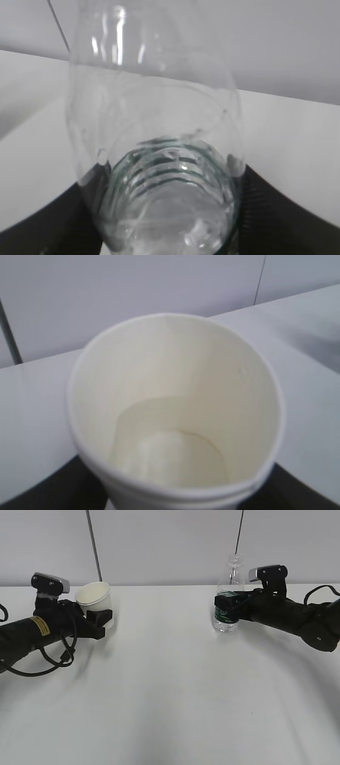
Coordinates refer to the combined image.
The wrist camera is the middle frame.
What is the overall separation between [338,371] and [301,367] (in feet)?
0.139

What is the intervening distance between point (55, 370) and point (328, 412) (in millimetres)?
281

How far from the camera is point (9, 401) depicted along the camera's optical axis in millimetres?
242

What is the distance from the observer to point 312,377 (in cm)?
29.9

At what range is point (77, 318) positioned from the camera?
1.010 ft

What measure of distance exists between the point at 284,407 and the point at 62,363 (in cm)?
23.9

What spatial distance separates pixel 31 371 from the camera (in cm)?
28.0

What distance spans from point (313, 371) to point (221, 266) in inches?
7.88

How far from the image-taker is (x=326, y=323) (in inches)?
16.32

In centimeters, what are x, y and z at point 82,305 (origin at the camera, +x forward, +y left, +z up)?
(30.2, 10.1, 7.8)

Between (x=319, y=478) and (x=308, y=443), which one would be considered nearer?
(x=319, y=478)

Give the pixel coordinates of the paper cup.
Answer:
(175, 409)

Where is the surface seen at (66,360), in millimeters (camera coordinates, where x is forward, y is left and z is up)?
(300, 119, 15)

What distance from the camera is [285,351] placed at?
1.115 feet

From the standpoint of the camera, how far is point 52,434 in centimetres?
21.6

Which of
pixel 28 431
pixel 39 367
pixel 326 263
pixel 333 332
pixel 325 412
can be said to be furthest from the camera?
pixel 326 263

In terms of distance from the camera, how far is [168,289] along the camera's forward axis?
0.359m

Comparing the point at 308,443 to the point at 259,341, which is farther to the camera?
the point at 259,341
